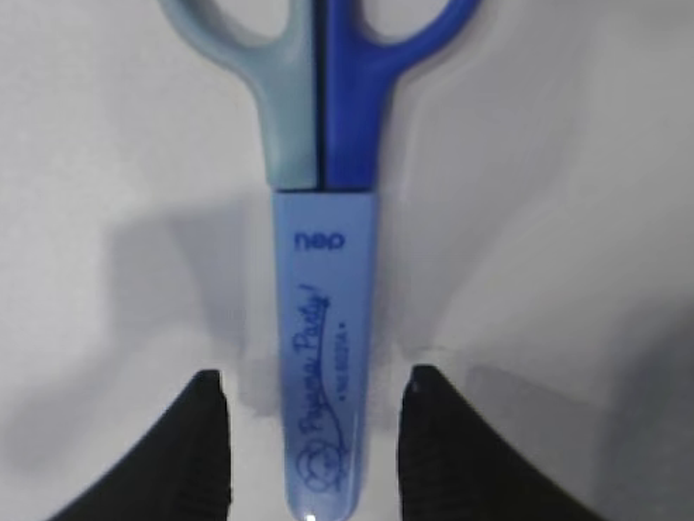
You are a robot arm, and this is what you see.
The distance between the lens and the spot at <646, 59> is 11.8 cm.
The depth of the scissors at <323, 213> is 11.9 cm.
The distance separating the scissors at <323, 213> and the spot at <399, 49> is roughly 3.0 cm.
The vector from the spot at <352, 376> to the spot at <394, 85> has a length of 5.3 cm.
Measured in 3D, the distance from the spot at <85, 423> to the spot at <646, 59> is 12.3 cm.
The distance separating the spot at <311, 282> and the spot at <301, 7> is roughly 4.6 cm.
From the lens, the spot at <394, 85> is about 11.8 cm away.
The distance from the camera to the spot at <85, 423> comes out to 13.6 cm.
